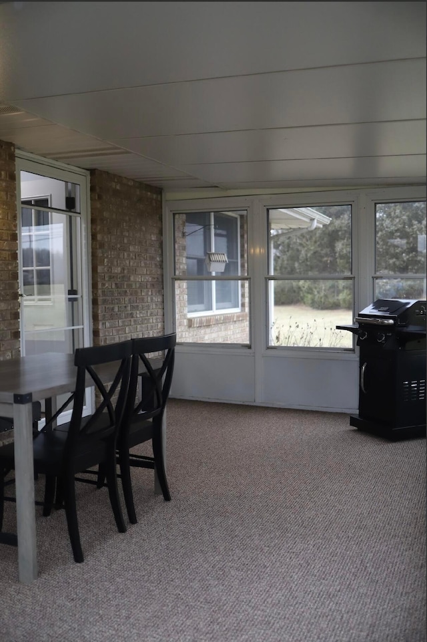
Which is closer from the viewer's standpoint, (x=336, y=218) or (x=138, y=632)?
(x=138, y=632)

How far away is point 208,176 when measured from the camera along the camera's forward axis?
575 centimetres

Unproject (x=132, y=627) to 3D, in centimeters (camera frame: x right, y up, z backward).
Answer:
(-33, -125, -242)

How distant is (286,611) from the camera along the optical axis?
253cm

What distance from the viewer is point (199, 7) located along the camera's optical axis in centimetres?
214

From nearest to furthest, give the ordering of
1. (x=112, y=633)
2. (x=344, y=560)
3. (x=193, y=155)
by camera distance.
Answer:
(x=112, y=633), (x=344, y=560), (x=193, y=155)

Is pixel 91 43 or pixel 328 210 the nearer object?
pixel 91 43

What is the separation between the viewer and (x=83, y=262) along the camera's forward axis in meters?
5.74

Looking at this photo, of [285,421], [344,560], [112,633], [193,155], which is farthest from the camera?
[285,421]

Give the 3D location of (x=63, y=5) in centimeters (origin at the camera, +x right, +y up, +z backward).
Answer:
(-55, 116, -219)

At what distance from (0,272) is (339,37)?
10.2 ft

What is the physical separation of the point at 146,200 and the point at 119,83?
365 centimetres

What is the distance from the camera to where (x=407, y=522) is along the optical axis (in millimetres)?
3455

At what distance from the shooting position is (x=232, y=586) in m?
2.74

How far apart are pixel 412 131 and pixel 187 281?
3.59 meters

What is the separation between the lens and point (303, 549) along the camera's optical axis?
10.2 feet

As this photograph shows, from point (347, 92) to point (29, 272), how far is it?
10.2 feet

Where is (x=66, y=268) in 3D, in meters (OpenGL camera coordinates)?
(-1.37, 0.49, -5.56)

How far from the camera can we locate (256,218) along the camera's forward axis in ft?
21.6

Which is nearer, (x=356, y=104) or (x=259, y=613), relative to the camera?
(x=259, y=613)

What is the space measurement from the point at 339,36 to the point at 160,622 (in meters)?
2.49

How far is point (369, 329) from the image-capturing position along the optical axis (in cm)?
528

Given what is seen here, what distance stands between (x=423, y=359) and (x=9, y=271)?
3.55 meters
